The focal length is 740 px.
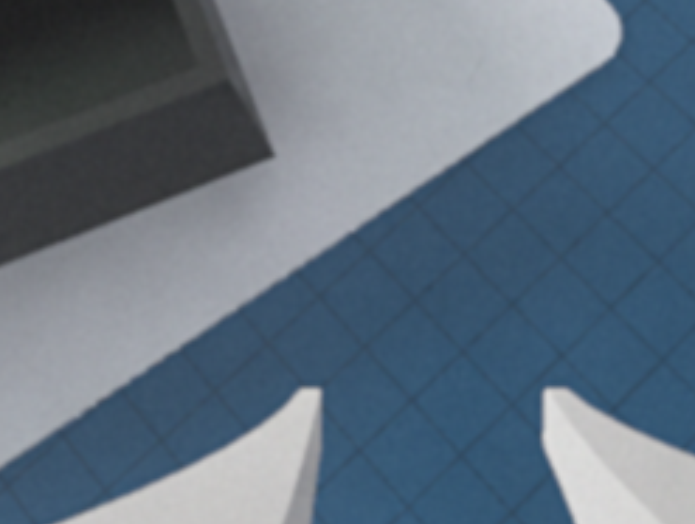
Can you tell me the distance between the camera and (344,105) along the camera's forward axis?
0.27 metres

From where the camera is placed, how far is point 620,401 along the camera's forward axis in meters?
0.24

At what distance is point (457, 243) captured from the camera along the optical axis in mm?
258

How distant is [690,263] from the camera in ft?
0.82

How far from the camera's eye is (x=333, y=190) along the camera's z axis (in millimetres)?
263

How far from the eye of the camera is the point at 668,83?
0.856 feet

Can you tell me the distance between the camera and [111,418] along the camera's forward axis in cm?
25.9

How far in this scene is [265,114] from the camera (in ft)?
0.89
